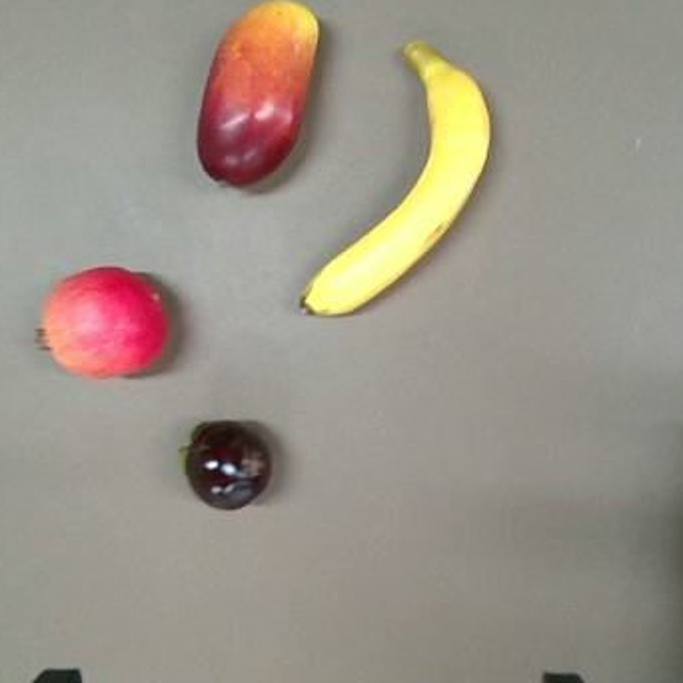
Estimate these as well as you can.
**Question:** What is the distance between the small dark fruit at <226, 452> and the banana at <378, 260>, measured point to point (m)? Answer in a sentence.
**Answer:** From the small dark fruit at <226, 452> to the banana at <378, 260> it is 0.161 metres.

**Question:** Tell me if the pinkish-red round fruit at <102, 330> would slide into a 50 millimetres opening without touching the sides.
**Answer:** No

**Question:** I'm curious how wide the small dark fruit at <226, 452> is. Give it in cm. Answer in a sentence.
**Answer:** Measured across, the small dark fruit at <226, 452> comes to 5.7 centimetres.

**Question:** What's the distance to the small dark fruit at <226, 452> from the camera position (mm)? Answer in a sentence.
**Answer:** In this image, the depth of the small dark fruit at <226, 452> is roughly 517 millimetres.

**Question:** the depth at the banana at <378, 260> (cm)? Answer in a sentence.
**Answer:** The banana at <378, 260> appears at a camera distance of 50.4 centimetres.

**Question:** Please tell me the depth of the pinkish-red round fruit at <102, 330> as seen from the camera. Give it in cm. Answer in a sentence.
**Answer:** The estimated depth of the pinkish-red round fruit at <102, 330> from the camera is 50.0 centimetres.

